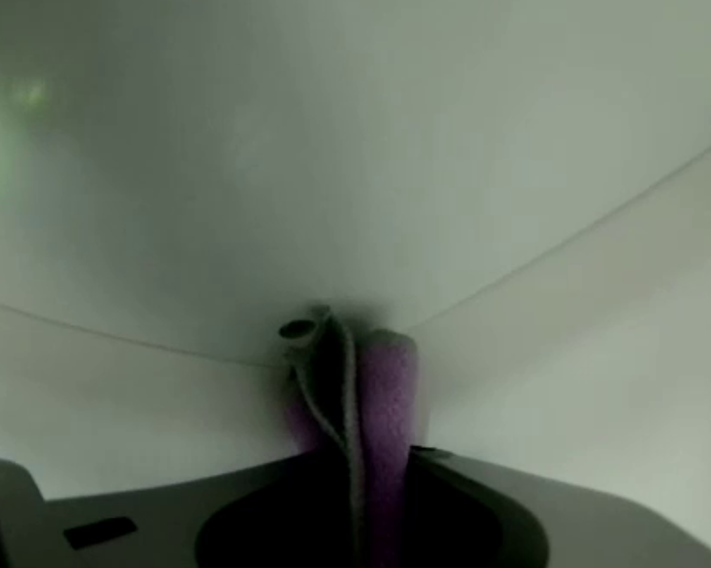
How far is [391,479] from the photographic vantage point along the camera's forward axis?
0.07 m

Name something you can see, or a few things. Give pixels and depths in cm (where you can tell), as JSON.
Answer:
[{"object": "white shelf", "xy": [632, 315]}, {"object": "purple cloth", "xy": [388, 401], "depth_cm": 8.7}]

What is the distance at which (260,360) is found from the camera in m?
0.12

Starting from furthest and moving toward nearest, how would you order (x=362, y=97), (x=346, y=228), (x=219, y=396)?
1. (x=219, y=396)
2. (x=346, y=228)
3. (x=362, y=97)

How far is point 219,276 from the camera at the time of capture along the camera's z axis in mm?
73

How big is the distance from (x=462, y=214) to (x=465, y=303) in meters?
0.06

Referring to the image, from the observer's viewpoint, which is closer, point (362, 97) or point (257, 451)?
point (362, 97)

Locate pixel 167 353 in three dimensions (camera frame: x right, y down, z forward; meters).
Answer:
(-0.073, 0.025, 0.087)

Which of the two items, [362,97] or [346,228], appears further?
[346,228]

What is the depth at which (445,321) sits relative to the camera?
0.431 ft

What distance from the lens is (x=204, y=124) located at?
0.04 metres

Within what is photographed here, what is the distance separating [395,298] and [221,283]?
68 millimetres

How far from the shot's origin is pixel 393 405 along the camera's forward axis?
0.09 meters

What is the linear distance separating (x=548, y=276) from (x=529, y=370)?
4.8 cm

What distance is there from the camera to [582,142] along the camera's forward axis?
6.5cm

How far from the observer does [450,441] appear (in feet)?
0.36

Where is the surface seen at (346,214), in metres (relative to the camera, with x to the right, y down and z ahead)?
(-0.002, -0.019, 0.070)
